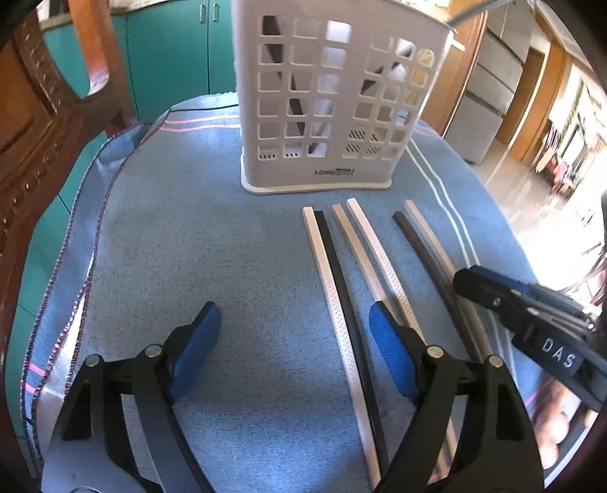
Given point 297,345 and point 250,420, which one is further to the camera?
point 297,345

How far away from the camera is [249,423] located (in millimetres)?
84

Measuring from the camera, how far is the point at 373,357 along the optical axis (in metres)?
0.108

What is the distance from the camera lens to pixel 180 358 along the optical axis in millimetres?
68

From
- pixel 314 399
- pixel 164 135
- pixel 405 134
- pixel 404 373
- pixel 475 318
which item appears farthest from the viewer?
pixel 164 135

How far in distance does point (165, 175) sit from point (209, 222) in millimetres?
64

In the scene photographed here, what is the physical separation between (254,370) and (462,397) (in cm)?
12.6

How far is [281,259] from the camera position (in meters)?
0.140

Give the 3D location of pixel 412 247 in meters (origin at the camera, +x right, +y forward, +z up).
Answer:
(0.086, 0.153, -0.002)

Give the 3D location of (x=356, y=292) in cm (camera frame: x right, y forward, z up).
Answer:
(3.7, 13.1, -2.8)

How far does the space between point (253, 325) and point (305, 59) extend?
14.6 cm

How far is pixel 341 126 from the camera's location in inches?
5.45

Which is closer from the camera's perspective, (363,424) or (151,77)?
(363,424)

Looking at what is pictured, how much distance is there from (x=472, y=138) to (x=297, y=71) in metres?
1.673

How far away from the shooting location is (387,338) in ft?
0.300

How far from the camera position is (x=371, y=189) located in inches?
7.34

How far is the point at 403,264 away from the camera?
144 mm

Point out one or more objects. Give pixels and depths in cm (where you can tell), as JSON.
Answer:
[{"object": "blue cloth", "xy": [227, 247], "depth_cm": 14.1}, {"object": "carved wooden chair", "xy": [41, 125]}, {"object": "white perforated utensil holder", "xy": [334, 102], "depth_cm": 12.2}]
